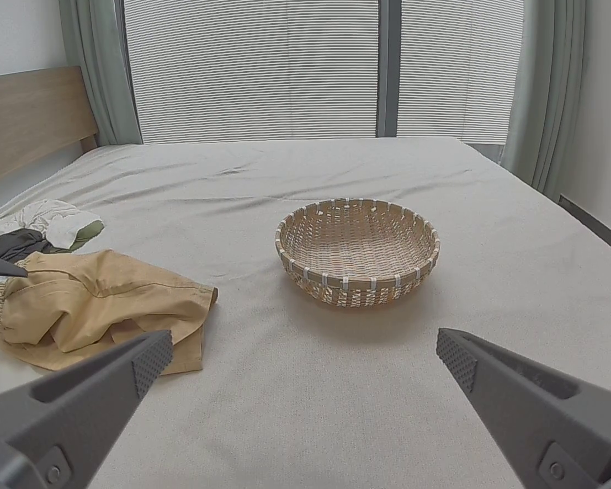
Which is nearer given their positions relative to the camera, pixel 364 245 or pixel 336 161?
pixel 364 245

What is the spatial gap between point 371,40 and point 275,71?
519mm

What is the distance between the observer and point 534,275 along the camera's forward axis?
45.9 centimetres

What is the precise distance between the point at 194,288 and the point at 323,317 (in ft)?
0.639

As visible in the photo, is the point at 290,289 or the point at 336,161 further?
the point at 336,161

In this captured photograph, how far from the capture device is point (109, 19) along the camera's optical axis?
37.29 inches

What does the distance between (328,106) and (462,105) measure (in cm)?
71.1

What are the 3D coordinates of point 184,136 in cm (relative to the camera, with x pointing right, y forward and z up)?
(-68.2, 144.0, 58.5)

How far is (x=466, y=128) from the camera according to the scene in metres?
1.312

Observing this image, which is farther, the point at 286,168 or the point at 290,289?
the point at 286,168

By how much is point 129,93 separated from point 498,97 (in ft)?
6.447

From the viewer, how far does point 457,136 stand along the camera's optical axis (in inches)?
52.63

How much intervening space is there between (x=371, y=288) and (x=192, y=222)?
18.99 inches

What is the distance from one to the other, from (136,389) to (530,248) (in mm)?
695

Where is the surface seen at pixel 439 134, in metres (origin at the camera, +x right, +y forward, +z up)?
(0.710, 1.340, 0.555)

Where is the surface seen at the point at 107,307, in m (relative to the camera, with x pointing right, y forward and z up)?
(-0.311, 0.403, -0.110)

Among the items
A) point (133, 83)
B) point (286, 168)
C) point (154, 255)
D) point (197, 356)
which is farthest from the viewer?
point (133, 83)

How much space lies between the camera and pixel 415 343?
378 millimetres

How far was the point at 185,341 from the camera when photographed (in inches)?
14.62

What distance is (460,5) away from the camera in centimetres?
96.6

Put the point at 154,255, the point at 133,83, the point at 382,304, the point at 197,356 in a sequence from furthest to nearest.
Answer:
the point at 133,83 → the point at 154,255 → the point at 382,304 → the point at 197,356

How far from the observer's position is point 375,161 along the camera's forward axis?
1010mm

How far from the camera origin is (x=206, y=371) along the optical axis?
1.193ft
